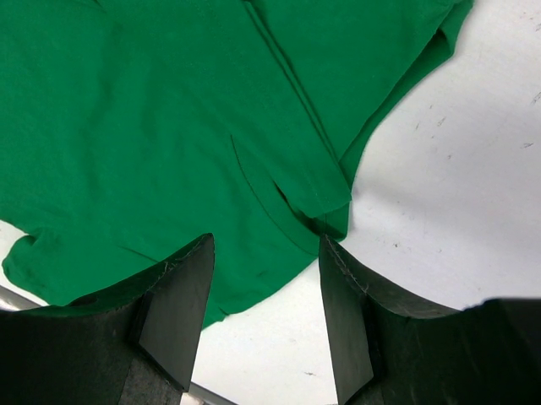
The distance from the camera to point (x=79, y=72) comes out to 9.0 in.
Of point (x=228, y=134) and point (x=8, y=236), the one nearer the lens is point (x=228, y=134).
In this image, the depth of point (x=140, y=236) is roughly 10.8 in.
A straight line from point (x=79, y=72) to point (x=228, y=134) would be 4.4 in long.
Between point (x=443, y=63) and point (x=466, y=222), the greater distance from the camera belongs to point (x=466, y=222).
The camera sees point (x=132, y=312) at a depth of 2.7 in.
